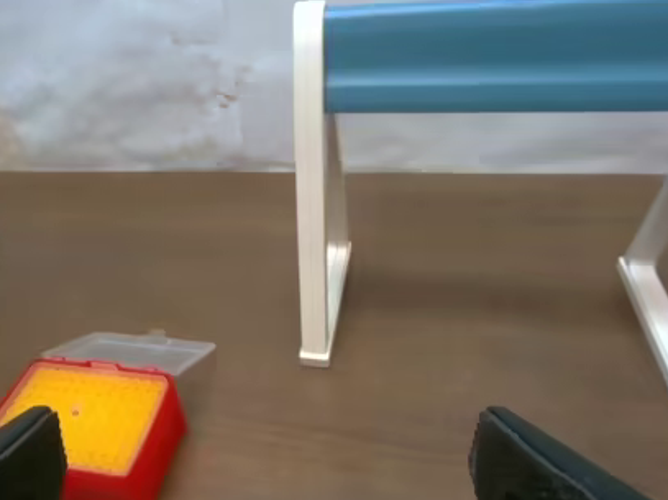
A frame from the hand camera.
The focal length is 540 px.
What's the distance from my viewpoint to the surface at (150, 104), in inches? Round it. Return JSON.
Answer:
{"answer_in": 28}
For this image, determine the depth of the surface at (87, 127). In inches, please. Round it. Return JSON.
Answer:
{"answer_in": 29}
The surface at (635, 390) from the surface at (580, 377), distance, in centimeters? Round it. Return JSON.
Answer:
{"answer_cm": 4}
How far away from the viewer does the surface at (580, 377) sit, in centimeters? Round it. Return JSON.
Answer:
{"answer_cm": 45}
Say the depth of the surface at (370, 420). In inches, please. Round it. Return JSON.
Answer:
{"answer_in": 17}
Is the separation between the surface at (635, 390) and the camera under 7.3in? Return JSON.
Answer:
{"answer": false}
